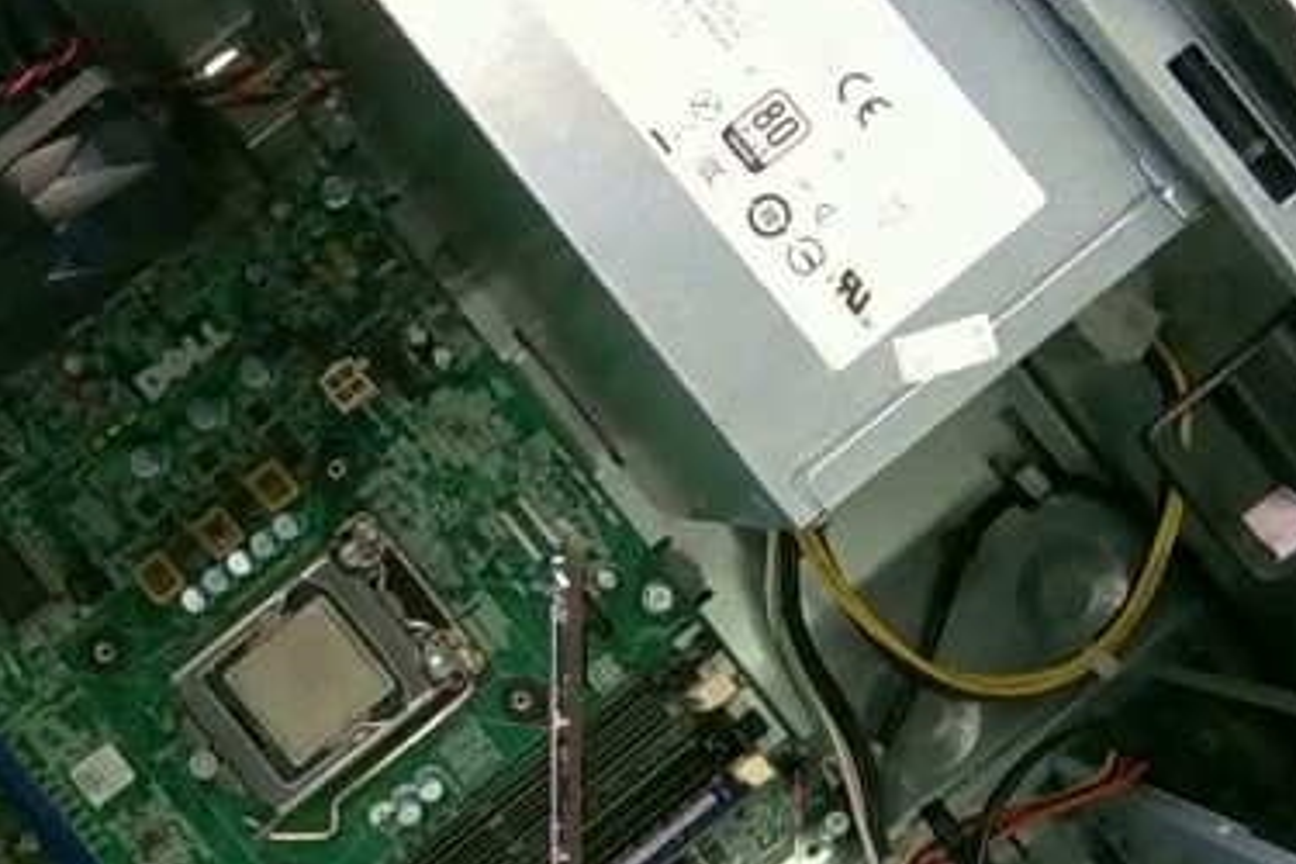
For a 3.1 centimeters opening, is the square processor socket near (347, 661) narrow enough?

No

